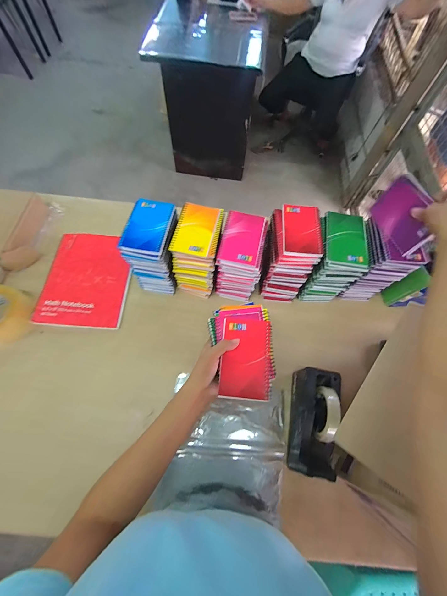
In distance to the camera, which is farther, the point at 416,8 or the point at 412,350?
the point at 416,8

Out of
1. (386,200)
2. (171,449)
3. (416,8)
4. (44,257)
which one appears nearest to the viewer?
(171,449)

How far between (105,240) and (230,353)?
0.542 metres

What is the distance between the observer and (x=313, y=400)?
0.508m

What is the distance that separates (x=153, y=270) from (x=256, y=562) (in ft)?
1.712

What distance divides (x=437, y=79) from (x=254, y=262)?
188.9cm

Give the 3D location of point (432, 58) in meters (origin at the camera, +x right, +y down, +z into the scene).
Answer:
(1.229, -1.409, 1.405)

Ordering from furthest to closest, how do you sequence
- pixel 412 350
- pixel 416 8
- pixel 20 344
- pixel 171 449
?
pixel 416 8 → pixel 20 344 → pixel 171 449 → pixel 412 350

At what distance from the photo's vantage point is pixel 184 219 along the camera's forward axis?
0.544 metres

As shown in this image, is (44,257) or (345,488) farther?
(44,257)

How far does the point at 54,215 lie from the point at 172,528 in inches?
35.20

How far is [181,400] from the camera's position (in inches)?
15.46

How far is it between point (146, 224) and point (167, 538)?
51.0cm

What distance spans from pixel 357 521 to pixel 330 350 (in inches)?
15.19

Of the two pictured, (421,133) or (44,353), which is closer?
(44,353)

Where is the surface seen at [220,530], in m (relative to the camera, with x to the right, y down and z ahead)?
(-0.003, 0.241, 0.247)

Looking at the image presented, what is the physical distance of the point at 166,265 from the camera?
0.557 meters

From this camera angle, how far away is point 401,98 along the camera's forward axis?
164.1cm

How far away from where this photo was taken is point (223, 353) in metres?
0.413

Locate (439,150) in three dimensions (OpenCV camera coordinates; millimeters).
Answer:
(1190, -812, 1315)

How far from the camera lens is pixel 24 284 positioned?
72.4 centimetres

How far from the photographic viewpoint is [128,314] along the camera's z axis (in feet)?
2.171

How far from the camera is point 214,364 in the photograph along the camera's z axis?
0.408 m
